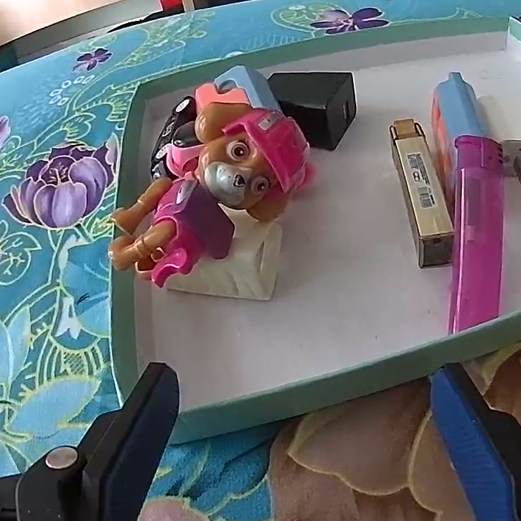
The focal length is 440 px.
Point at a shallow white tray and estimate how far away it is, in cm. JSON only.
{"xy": [353, 321], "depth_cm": 17.2}
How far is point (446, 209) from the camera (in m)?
0.174
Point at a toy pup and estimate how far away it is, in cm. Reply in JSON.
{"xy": [250, 165], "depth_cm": 15.0}
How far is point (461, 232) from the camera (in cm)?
16.1
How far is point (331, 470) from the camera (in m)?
0.136
